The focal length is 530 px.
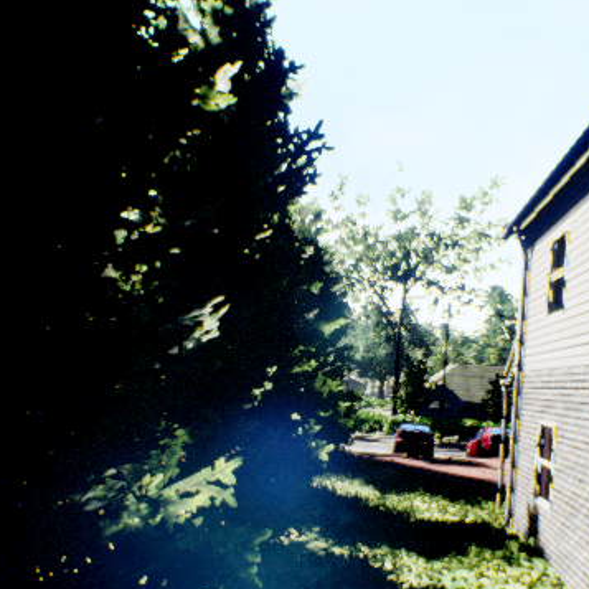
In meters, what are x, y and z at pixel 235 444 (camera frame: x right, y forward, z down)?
(-0.99, 8.46, 2.52)

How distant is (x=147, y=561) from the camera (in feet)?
14.9

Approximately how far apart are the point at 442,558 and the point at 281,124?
8.68 metres

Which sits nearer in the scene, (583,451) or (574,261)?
(583,451)

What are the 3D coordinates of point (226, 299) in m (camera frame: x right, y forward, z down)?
(-1.29, 10.27, 0.18)

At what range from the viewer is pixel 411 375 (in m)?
44.5

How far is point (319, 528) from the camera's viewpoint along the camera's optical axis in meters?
11.7

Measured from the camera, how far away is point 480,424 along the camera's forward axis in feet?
153

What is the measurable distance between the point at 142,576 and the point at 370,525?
8647 millimetres

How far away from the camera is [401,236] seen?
151 ft

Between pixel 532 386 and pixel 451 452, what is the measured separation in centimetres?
2824

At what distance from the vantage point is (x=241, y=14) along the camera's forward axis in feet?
37.8

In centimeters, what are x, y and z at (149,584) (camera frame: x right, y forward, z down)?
(-131, 441, 261)

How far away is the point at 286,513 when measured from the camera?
9002 millimetres

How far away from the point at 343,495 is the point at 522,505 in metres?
5.54

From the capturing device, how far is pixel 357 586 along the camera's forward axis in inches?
323

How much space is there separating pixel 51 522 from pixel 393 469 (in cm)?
1273

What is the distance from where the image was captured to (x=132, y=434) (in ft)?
13.6

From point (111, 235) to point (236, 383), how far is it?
5792mm
